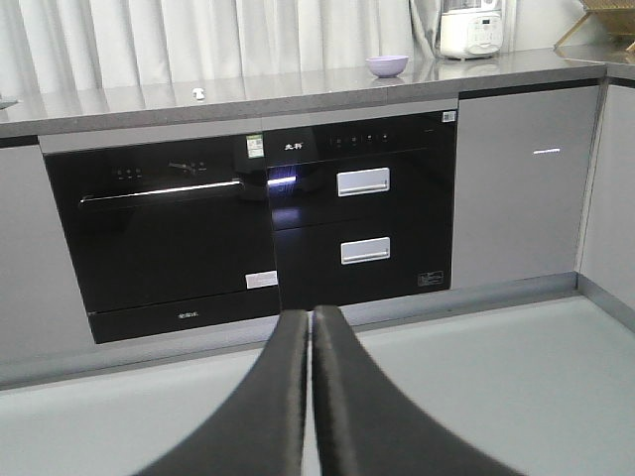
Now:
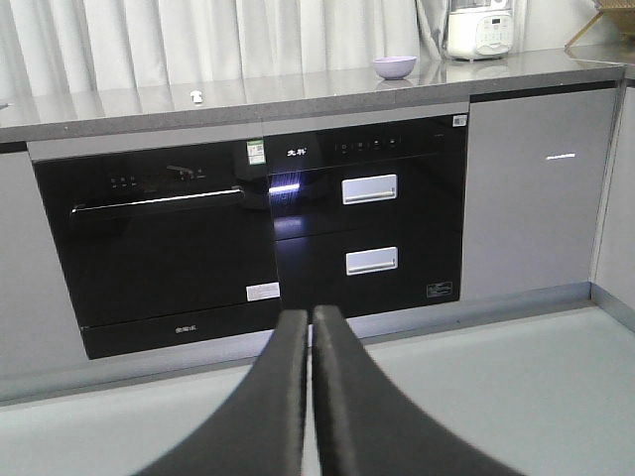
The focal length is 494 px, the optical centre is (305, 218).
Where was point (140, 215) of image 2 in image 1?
[144, 206]
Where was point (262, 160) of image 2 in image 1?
[261, 153]
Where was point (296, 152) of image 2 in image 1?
[293, 146]
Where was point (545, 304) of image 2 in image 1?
[533, 294]
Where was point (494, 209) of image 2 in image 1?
[483, 202]
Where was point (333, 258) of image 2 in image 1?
[329, 248]
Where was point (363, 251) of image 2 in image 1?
[357, 241]
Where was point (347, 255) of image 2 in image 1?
[342, 245]
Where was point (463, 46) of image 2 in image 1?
[455, 45]
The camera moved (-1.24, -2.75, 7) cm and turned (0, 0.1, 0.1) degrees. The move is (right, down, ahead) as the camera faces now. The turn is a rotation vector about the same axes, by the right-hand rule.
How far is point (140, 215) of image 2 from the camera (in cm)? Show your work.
Same point in image 1: (144, 206)
Lens distortion: small
Without the rotation = (144, 206) rotated by (0, -0.1, -0.1) degrees = (143, 206)
Shift in y = 206 − 215 = -9 px, too small to triangulate
Depth by eye ≈ 133.4 cm
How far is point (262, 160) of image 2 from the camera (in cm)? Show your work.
Same point in image 1: (261, 153)
Lens distortion: small
Without the rotation = (261, 153) rotated by (0, -0.1, -0.1) degrees = (260, 153)
Shift in y = 153 − 160 = -7 px, too small to triangulate
Depth by eye ≈ 134.9 cm
